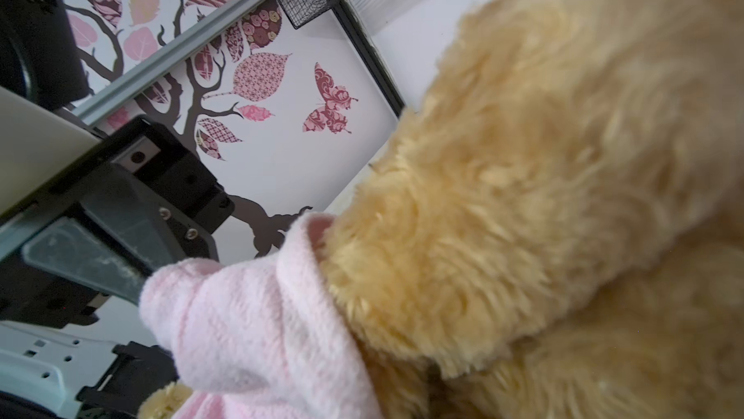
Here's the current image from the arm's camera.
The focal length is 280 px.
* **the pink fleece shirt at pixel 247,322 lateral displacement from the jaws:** Left 35 mm.
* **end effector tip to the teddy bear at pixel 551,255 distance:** 70 mm.
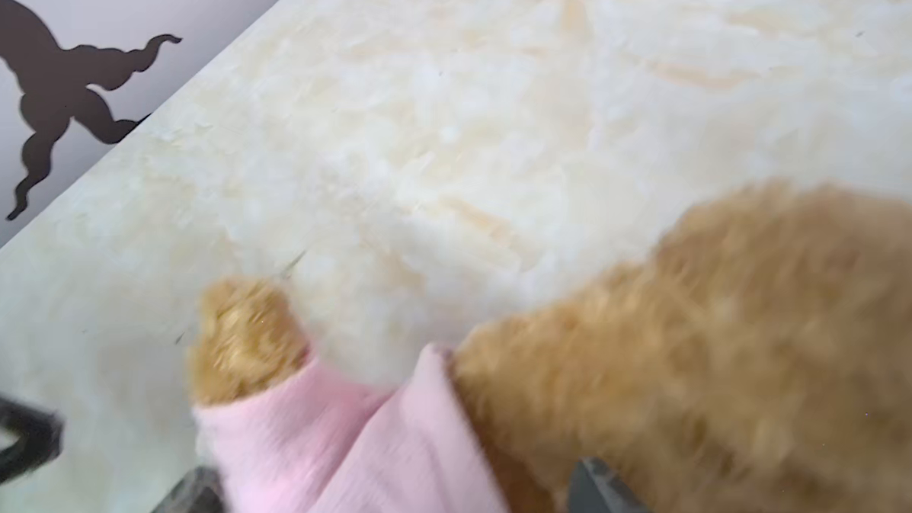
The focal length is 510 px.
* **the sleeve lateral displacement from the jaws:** Left 32 mm.
